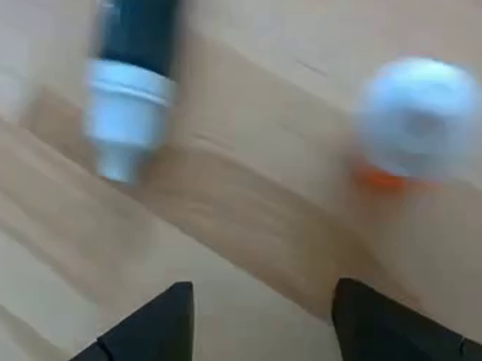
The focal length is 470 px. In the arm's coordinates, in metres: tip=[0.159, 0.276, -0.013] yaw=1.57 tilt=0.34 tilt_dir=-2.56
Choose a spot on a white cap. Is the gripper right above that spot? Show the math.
White cap: pixel (130, 91)
Going straight down, the gripper lands at: (277, 307)
Offset right in the image ≈ -0.030 m
Offset up in the image ≈ 0.048 m
Image right, in the arm's axes = (cos(yaw), sin(yaw)) = (cos(1.57), sin(1.57)) = (0.001, 1.000)
Image up, in the arm's axes = (-sin(yaw), cos(yaw)) = (-1.000, 0.001)
Move = offset right * image right + offset up * image up = -0.030 * (0.001, 1.000) + 0.048 * (-1.000, 0.001) = (-0.048, -0.030) m
New position = tip + move = (0.159, 0.276) + (-0.048, -0.030) = (0.111, 0.246) m
Distance to move = sqrt((-0.048)^2 + (-0.030)^2) = 0.057 m
Lined up (within 0.02 m)? 0.057 >= 0.02, so no
